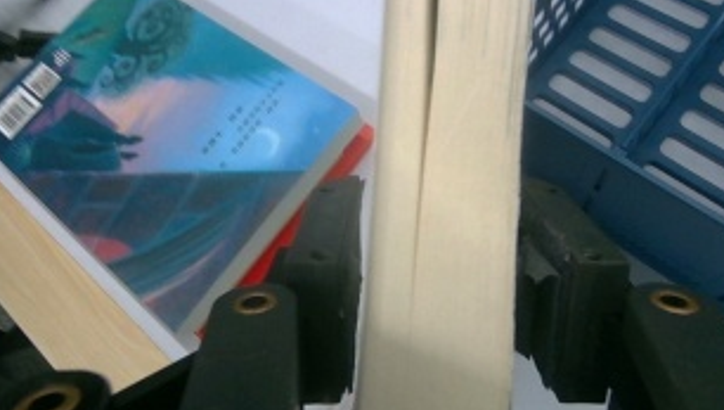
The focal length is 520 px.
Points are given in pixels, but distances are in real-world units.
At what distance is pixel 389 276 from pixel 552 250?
28 millimetres

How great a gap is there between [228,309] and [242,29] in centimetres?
38.9

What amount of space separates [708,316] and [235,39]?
34.4cm

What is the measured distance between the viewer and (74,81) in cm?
37.3

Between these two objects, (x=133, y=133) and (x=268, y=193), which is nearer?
(x=268, y=193)

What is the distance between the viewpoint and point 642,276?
11.48 inches

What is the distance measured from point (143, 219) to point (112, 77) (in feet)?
0.380

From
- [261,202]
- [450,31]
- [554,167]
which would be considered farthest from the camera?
[261,202]

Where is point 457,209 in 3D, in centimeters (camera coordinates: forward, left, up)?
(7.2, -1.4, -0.1)

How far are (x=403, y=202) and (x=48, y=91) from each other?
15.38 inches

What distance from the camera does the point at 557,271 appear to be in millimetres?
78

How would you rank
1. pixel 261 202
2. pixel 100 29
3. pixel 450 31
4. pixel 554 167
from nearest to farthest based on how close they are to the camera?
pixel 450 31 → pixel 554 167 → pixel 261 202 → pixel 100 29

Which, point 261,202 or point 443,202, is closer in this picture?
point 443,202

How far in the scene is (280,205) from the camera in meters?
0.308

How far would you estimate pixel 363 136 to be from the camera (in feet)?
1.140

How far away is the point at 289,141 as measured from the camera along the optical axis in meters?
0.319

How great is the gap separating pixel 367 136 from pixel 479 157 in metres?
0.280

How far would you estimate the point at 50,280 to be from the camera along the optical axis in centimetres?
39.7

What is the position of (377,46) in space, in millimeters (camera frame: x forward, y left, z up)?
(385, -12, 120)

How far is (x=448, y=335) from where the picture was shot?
71 mm

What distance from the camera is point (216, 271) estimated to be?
302 mm

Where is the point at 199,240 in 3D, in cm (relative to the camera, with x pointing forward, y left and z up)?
(31.1, 9.6, -2.1)

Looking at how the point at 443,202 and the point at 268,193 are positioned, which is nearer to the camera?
the point at 443,202
